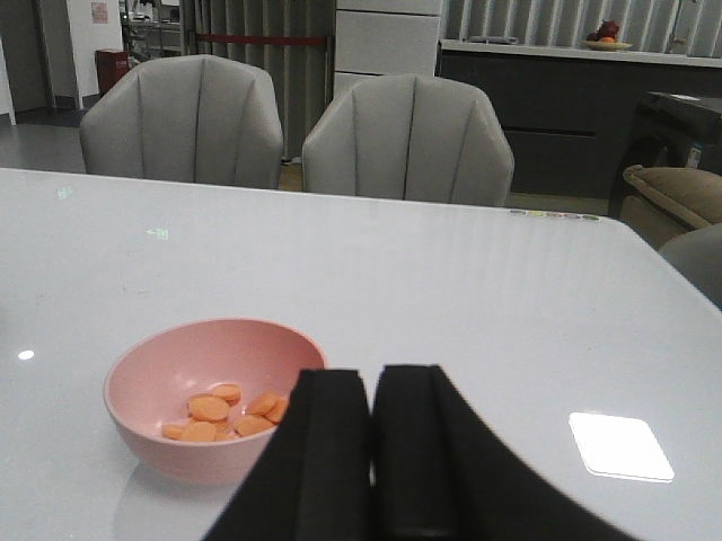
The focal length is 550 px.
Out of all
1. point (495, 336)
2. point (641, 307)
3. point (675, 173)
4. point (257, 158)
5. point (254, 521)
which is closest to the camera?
point (254, 521)

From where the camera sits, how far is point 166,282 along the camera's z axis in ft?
1.926

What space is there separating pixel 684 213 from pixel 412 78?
2.349 ft

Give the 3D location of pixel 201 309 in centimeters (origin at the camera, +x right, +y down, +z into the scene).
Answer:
(-15.2, 5.0, 53.9)

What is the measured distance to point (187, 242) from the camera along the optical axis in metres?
0.692

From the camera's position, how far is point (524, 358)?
492 mm

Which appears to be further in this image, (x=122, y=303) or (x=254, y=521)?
(x=122, y=303)

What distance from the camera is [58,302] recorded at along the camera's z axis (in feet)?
1.751

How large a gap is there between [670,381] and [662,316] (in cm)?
12.9

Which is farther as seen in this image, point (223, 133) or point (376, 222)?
point (223, 133)

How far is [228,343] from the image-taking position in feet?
1.354

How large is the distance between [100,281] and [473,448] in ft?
1.876

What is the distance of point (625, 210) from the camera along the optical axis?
5.248 ft

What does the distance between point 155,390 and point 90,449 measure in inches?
2.02

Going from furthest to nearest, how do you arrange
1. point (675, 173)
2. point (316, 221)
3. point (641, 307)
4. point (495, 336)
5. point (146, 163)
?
point (675, 173), point (146, 163), point (316, 221), point (641, 307), point (495, 336)

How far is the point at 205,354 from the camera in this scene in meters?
0.410

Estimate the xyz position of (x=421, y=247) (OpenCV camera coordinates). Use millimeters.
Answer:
(83, -13, 721)

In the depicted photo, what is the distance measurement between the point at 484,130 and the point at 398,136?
206 millimetres

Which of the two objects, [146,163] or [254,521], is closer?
[254,521]

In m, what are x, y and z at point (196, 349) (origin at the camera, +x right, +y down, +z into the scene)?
(-0.118, 0.068, 0.408)

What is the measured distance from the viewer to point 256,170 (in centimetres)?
130.4

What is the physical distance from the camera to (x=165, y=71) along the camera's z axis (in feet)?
4.471

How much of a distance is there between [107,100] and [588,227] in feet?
3.581
